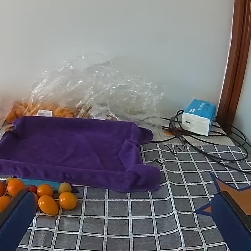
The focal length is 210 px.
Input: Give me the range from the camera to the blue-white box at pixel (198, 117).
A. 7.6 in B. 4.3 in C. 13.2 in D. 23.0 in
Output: D.
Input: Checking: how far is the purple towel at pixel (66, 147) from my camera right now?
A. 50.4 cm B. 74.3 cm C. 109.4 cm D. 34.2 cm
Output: A.
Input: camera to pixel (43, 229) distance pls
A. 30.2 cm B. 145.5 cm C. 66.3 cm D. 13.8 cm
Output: A.
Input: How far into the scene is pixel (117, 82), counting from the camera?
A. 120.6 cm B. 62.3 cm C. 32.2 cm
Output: B.
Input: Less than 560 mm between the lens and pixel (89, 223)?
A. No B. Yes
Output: B.
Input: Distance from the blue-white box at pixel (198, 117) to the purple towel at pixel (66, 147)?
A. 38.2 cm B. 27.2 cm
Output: A.
